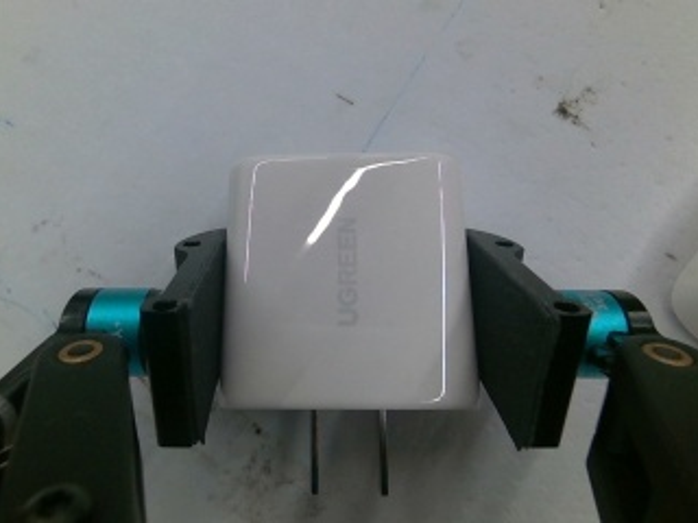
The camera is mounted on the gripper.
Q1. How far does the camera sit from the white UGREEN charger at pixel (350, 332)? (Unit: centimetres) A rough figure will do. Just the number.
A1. 8

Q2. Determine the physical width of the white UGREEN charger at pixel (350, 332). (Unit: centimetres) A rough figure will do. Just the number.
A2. 4

